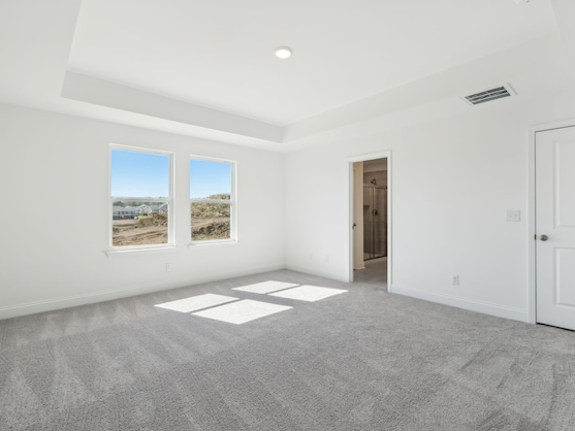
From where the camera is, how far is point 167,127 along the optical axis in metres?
4.40

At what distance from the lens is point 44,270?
148 inches

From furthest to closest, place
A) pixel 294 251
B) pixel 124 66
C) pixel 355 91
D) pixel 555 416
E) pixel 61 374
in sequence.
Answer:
pixel 294 251 → pixel 355 91 → pixel 124 66 → pixel 61 374 → pixel 555 416

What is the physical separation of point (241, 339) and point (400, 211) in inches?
113

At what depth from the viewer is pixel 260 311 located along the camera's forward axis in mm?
3690

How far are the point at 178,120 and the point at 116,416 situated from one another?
3389 millimetres

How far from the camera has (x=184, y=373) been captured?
231 centimetres

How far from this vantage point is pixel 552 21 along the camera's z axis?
232 centimetres

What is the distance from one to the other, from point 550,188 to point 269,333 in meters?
3.25

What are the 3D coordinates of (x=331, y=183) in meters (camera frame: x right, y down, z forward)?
(0.79, -0.57, 5.36)

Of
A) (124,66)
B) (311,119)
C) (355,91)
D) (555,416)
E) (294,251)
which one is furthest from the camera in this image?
(294,251)

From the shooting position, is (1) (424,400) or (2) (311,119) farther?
(2) (311,119)

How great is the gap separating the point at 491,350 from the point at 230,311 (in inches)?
105

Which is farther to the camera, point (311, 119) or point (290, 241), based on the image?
point (290, 241)

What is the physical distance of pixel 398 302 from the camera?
4028 mm

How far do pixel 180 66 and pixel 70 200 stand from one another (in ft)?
7.40

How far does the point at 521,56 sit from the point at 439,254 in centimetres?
234

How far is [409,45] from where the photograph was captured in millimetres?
2729

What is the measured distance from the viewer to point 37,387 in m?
2.16

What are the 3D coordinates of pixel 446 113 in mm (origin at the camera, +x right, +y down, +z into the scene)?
(1957, -1249, 3716)

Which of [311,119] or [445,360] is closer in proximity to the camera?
[445,360]

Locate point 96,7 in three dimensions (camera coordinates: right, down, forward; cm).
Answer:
(-139, -152, 225)

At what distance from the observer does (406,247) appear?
4359 millimetres
